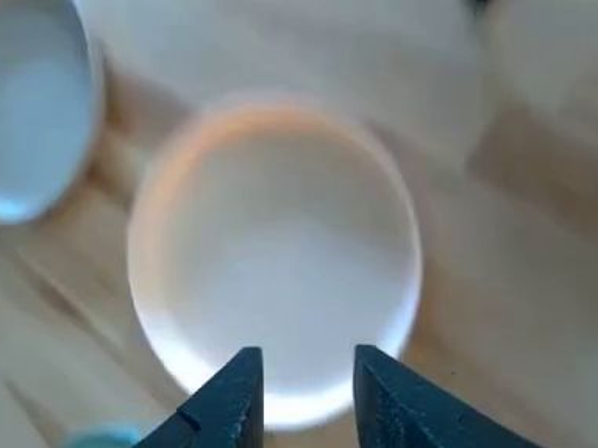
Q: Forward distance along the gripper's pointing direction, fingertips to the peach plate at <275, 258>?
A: Roughly 19.6 cm.
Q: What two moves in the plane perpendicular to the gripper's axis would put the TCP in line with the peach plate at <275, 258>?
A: 0.3 cm left and 3.9 cm down.
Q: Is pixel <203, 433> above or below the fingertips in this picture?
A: Below.
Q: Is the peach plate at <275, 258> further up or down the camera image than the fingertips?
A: Up.
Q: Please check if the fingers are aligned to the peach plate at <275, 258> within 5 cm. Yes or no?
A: yes
